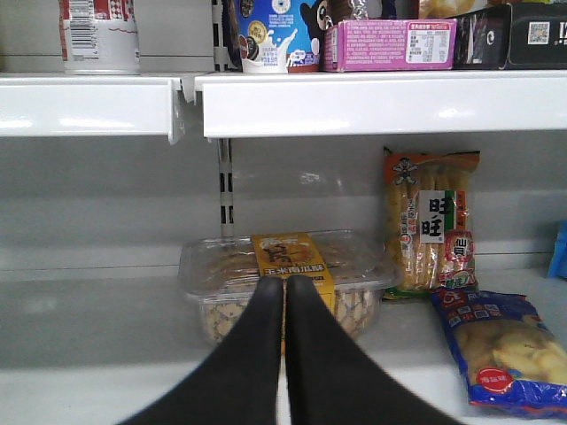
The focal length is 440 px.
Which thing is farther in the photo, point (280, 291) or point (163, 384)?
point (163, 384)

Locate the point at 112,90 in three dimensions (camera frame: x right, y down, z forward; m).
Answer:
(-0.098, -0.062, 0.250)

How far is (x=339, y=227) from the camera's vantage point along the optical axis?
2.168 feet

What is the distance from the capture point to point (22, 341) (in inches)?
20.45

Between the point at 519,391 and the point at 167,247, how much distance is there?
1.556ft

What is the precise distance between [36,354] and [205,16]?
0.45m

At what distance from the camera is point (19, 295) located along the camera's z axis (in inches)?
24.38

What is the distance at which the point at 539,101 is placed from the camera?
0.24m

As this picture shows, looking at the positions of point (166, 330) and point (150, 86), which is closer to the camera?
point (150, 86)

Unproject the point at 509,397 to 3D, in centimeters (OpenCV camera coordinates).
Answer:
(19.3, 17.1, 38.4)

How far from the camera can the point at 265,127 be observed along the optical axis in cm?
23.0

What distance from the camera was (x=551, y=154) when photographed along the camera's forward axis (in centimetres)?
65.8

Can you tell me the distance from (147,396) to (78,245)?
300 mm

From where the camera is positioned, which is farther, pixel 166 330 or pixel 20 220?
pixel 20 220

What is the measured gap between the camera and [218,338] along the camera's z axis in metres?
0.48

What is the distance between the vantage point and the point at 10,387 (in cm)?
44.5

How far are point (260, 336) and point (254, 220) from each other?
1.859ft

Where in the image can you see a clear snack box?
(222,266)
